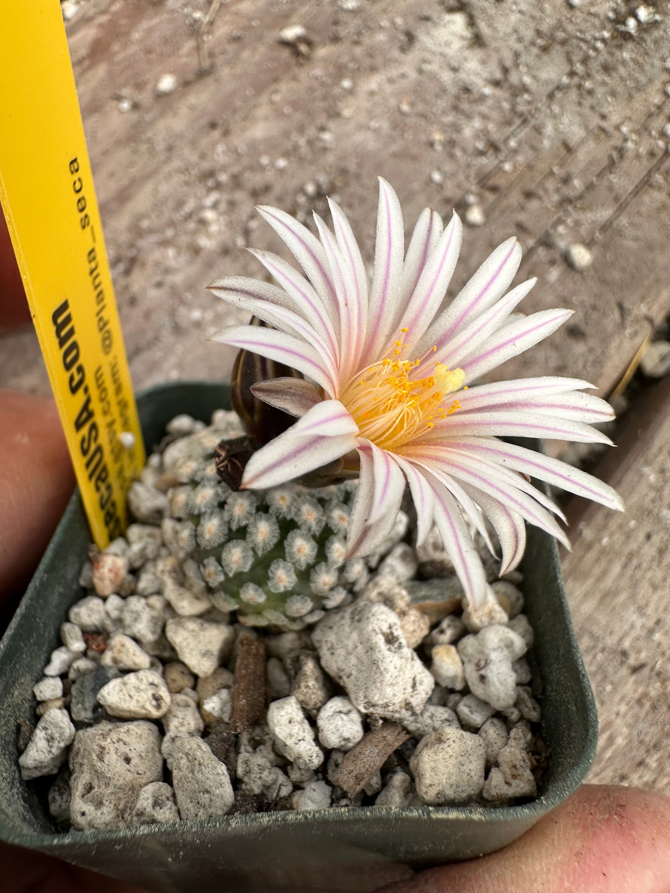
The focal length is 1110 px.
<question>From where this photo was taken, how far away is the white pebble @ (199, 781)?
[A] 11 cm
[B] 16 cm</question>
<answer>A</answer>
<question>hey which is further back, pixel (525, 400) or pixel (628, 576)
[A] pixel (525, 400)
[B] pixel (628, 576)</question>
<answer>B</answer>
<question>How far is it from pixel (437, 277) over to the globular cactus body @ (260, 540)?
[A] 2 cm
[B] 6 cm
[C] 3 cm</question>
<answer>C</answer>
<question>What depth would a depth sensor at the camera report for pixel (437, 277)?
[A] 11 cm
[B] 6 cm
[C] 19 cm</question>
<answer>A</answer>
<question>Is the small dark pebble @ (89, 695) located more distant from the camera compared to pixel (83, 62)?
[A] Yes
[B] No</question>
<answer>B</answer>
